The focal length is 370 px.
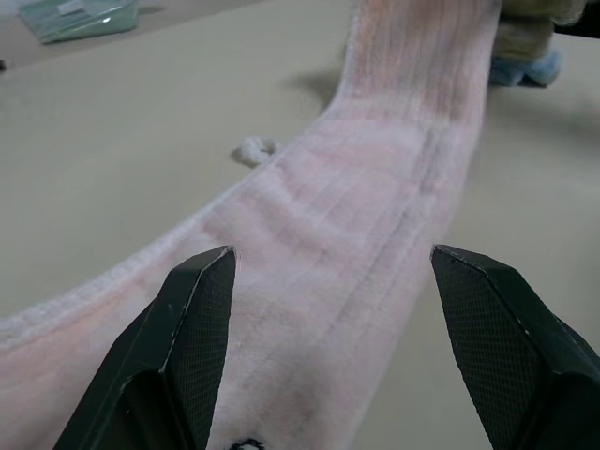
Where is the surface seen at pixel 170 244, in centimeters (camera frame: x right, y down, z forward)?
(-6.3, 0.9, 18.0)

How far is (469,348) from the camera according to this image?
82mm

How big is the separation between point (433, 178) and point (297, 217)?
9.6 cm

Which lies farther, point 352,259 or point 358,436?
point 352,259

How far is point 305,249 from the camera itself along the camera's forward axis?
0.180 m

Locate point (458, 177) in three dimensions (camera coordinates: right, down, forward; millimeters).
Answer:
(101, -31, 234)

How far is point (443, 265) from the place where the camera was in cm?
9.8

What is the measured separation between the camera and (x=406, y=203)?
0.698 ft

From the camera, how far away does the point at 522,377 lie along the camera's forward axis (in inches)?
2.48

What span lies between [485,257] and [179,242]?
0.457ft

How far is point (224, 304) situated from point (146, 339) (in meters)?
0.032

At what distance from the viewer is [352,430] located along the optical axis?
4.84 inches

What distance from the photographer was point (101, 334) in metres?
0.145

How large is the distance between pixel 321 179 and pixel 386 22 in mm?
158

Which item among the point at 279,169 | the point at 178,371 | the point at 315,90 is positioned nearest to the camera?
the point at 178,371

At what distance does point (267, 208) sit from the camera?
200mm

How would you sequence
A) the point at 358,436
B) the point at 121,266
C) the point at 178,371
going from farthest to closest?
the point at 121,266 → the point at 358,436 → the point at 178,371

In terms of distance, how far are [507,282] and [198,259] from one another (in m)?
0.068

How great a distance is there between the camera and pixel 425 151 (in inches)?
10.01

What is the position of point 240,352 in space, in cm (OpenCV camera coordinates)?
(-2.2, 4.7, 13.9)

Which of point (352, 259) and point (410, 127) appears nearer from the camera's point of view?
point (352, 259)

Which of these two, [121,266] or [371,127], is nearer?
[121,266]

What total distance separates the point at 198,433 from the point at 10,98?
368mm
